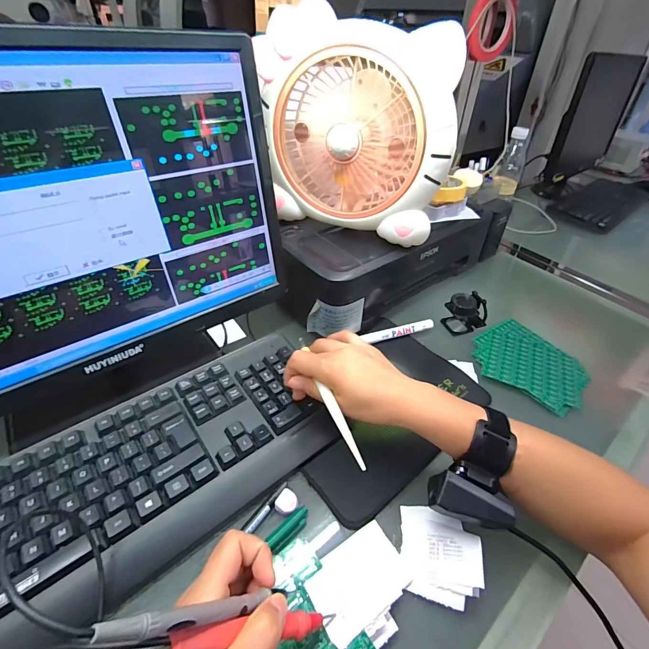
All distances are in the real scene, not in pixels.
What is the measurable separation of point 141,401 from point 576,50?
1.738 m

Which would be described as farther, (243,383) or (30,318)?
(243,383)

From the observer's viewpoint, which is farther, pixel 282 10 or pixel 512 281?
pixel 512 281

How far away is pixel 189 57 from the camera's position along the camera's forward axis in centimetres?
32.6

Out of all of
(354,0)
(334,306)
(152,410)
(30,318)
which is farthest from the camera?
(354,0)

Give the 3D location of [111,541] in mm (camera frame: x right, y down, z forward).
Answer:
(-170, 173, 312)

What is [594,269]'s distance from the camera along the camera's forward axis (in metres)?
0.846

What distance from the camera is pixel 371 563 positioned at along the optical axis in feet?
1.055

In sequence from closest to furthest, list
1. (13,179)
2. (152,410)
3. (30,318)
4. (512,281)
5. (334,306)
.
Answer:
1. (13,179)
2. (30,318)
3. (152,410)
4. (334,306)
5. (512,281)

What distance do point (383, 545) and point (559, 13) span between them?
5.803 feet

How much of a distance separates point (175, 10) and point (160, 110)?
195.4cm

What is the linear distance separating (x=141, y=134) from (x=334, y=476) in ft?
1.232

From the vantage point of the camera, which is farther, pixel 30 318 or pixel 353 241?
pixel 353 241

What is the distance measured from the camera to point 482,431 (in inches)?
12.37

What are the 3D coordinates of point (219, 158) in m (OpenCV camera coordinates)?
(-0.108, -0.174, 0.373)

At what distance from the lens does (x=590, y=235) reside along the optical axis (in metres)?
0.839

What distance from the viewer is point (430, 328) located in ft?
1.777

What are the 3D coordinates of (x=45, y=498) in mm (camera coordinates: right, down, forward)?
(-232, 144, 326)

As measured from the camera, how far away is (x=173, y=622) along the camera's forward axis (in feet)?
0.648

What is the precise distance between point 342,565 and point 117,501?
7.89 inches

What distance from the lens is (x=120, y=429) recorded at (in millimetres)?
372

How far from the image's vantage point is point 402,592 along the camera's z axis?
0.305 meters

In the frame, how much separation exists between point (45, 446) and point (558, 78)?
1821 millimetres
